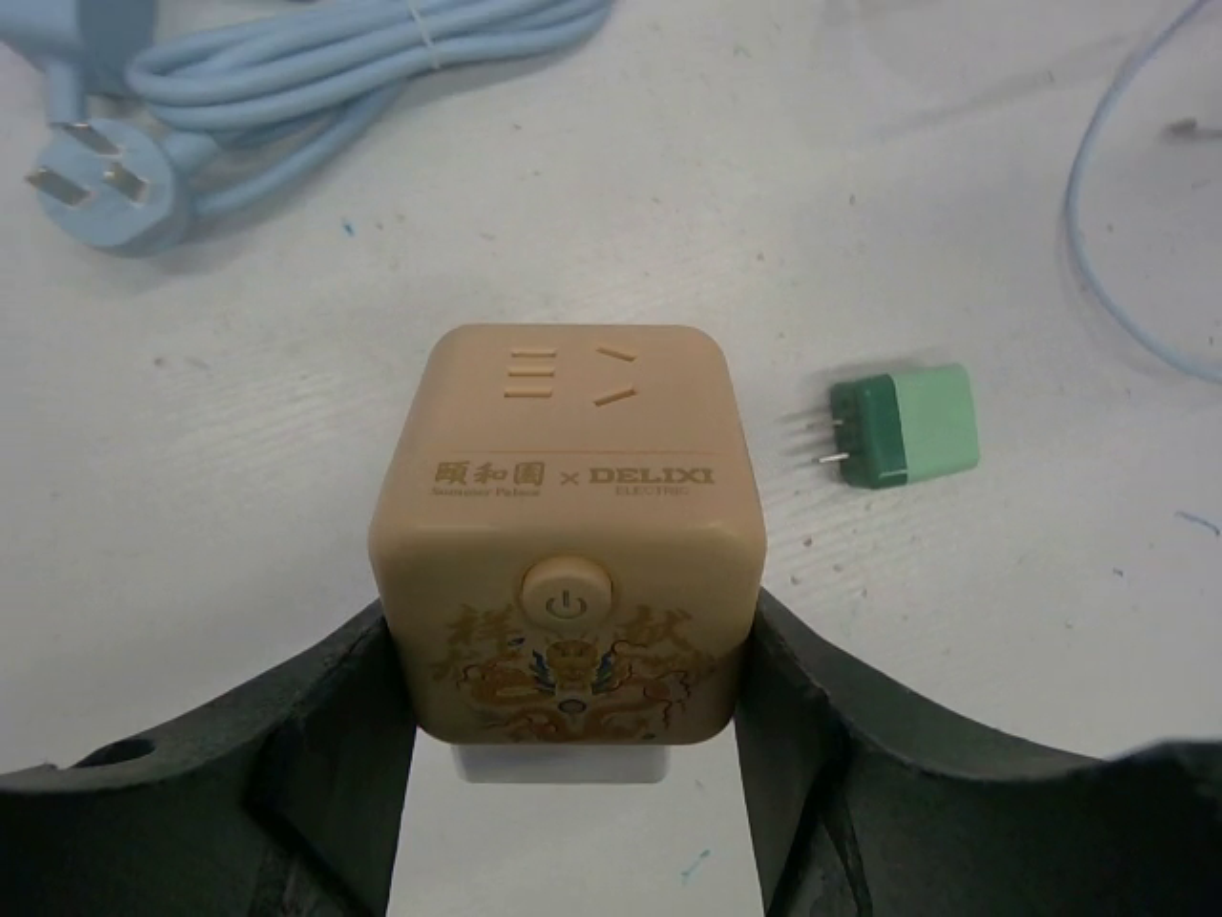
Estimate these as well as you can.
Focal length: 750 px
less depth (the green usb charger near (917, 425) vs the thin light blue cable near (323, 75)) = The thin light blue cable.
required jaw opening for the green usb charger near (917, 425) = 4.9 centimeters.
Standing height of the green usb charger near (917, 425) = 2.7 centimeters.
